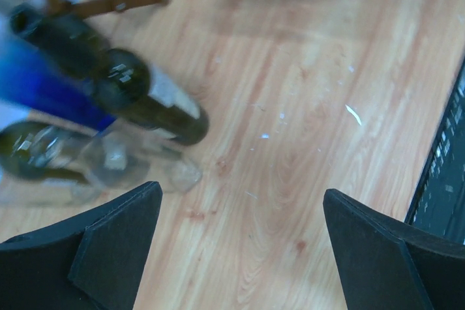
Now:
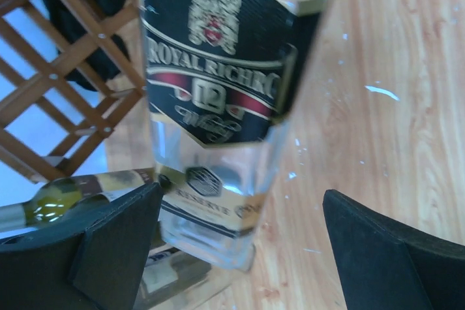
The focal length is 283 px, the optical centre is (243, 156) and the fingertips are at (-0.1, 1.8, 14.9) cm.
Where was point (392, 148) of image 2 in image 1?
[342, 150]
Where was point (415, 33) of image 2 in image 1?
[388, 94]
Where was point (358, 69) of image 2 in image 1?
[348, 93]
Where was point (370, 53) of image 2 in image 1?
[360, 88]
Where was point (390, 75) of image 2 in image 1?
[363, 108]
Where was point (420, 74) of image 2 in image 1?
[379, 117]
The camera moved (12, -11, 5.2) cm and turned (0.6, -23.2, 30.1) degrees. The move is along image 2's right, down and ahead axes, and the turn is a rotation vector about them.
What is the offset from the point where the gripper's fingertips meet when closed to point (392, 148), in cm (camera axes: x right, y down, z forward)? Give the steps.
Same point in image 1: (342, 150)
Lens distortion: small
Corrected for the turn = (342, 150) rotated by (-0.6, 23.2, -30.1) degrees = (473, 55)
Parallax in y = 55 - 148 = -93 px
Pixels from centre = 55 - 156 = -101 px
Depth = (focal length * move down - pixels from centre * move ahead) / parallax = (283 * (-11) - (-101) * 5.2) / (-93) = (-3113 - (-525.2)) / (-93) = -2587.8 / (-93) = 27.8 cm
Right of the camera ~ 14.9 cm
Down from the camera ~ -0.8 cm
From the fingertips = (right, down, depth) - fingertips = (14.9, -0.8, 27.8) - (-0.1, 1.8, 14.9) = (15.0, -2.6, 12.9) cm
If I closed now, would that point be between the fingertips? no
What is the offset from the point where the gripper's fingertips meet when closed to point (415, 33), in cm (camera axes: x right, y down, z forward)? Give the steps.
Same point in image 1: (388, 94)
Lens distortion: small
Corrected for the turn = (388, 94) rotated by (-0.6, 23.2, -30.1) degrees = (497, -44)
Parallax in x = 497 - 415 = 82 px
Pixels from centre = 497 - 243 = 254 px
Depth = (focal length * move right - pixels from centre * move ahead) / parallax = (283 * 12 - 254 * 5.2) / 82 = (3396 - 1320.8) / 82 = 2075.2 / 82 = 25.3 cm
Right of the camera ~ 15.7 cm
Down from the camera ~ -11.2 cm
From the fingertips = (right, down, depth) - fingertips = (15.7, -11.2, 25.3) - (-0.1, 1.8, 14.9) = (15.8, -13.0, 10.4) cm
If I closed now, would that point be between the fingertips? no
